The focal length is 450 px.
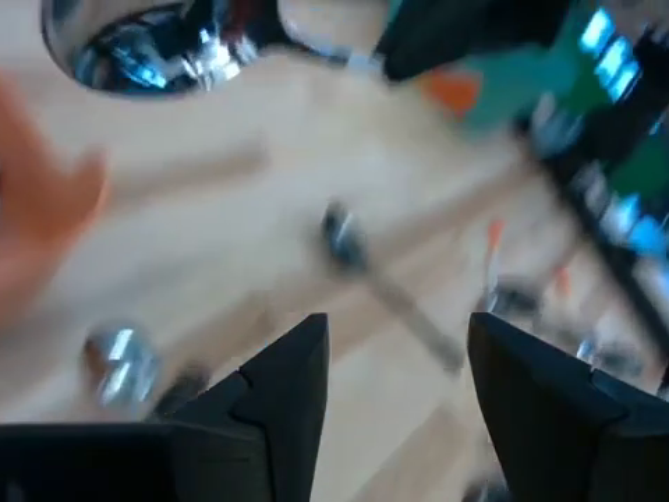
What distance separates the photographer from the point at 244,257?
1.202 ft

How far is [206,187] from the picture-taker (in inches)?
14.75

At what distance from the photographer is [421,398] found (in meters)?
0.40

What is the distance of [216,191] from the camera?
0.38 meters

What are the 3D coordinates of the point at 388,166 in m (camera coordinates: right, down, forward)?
(0.061, -0.095, 0.508)

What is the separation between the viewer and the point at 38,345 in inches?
10.70

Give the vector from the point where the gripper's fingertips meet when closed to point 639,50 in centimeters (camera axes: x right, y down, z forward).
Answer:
(11.3, -10.5, 7.4)

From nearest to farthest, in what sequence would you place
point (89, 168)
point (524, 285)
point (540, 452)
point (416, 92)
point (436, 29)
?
1. point (540, 452)
2. point (436, 29)
3. point (89, 168)
4. point (524, 285)
5. point (416, 92)

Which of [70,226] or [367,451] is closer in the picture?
[70,226]

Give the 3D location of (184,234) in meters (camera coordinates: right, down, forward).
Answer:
(-0.113, -0.012, 0.347)

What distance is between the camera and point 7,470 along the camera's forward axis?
37mm

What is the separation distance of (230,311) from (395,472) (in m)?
0.18

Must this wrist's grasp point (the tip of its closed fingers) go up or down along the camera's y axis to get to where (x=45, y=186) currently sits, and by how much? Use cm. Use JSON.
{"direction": "up", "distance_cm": 5.9}

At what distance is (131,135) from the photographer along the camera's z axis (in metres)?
0.36

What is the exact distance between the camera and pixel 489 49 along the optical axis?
16.9cm

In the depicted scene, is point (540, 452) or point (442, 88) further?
point (442, 88)

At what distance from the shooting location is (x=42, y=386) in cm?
26.5

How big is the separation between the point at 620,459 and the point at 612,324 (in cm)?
70.2

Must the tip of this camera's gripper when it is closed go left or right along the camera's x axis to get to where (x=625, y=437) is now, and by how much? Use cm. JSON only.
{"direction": "right", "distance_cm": 1.9}

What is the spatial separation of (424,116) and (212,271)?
1.218ft

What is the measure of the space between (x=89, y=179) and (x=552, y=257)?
58.4 centimetres

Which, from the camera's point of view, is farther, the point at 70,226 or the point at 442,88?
the point at 442,88

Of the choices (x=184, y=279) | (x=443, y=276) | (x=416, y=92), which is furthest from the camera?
(x=416, y=92)

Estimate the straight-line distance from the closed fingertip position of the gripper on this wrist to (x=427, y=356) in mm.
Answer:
336

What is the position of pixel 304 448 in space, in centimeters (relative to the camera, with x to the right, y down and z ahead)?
(-0.5, 3.5, 8.0)

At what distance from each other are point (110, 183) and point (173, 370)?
142mm

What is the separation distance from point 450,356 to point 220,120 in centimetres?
31.1
